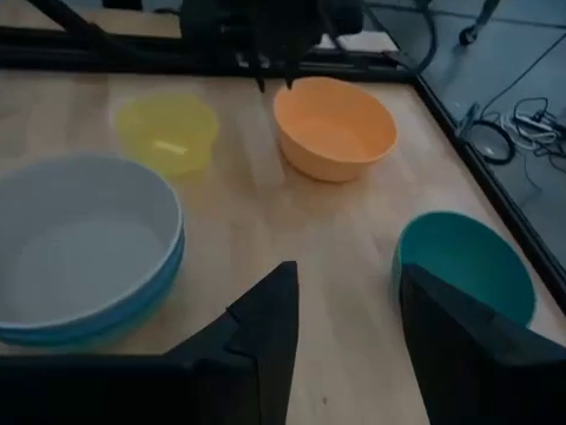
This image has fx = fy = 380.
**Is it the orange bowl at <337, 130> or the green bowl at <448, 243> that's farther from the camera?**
The orange bowl

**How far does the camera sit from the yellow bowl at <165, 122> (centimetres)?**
51.4 centimetres

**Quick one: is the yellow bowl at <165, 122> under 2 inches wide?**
Nope

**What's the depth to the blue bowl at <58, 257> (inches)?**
13.9 inches

